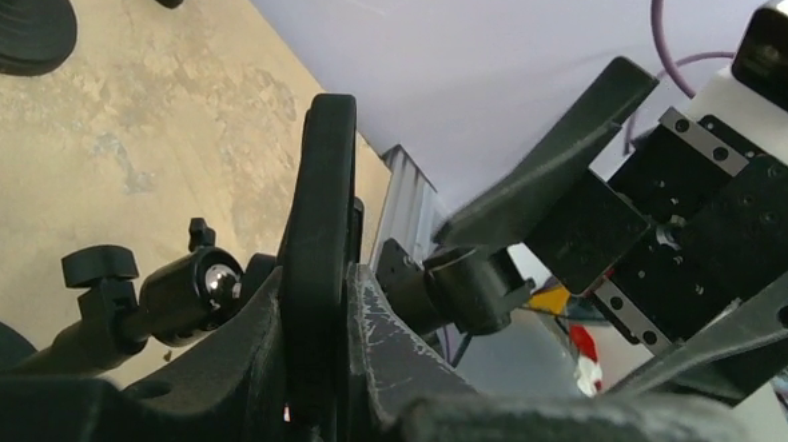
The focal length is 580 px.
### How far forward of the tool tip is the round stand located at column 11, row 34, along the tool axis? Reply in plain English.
0.254m or so.

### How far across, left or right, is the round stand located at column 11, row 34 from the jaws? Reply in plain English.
0.227m left, roughly.

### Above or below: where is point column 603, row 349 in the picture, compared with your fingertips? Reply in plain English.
Point column 603, row 349 appears below the fingertips in the picture.

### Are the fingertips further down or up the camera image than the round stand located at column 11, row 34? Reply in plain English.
The fingertips are further down in the camera image.

